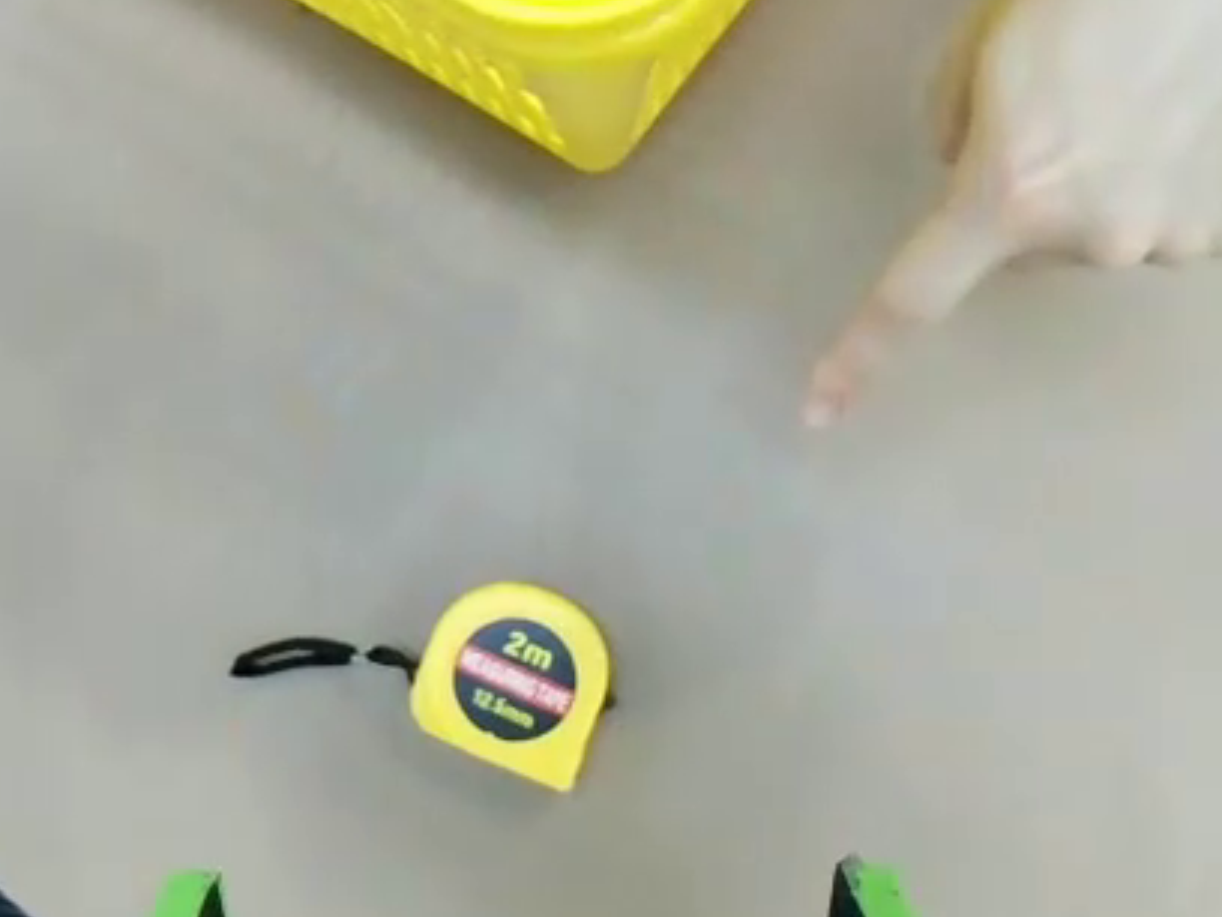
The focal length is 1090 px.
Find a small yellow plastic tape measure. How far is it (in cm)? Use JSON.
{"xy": [510, 684], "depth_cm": 34.1}
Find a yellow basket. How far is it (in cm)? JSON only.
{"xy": [564, 31], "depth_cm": 16.9}
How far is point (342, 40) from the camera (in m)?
0.368
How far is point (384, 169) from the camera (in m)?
0.366
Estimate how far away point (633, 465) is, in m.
0.356
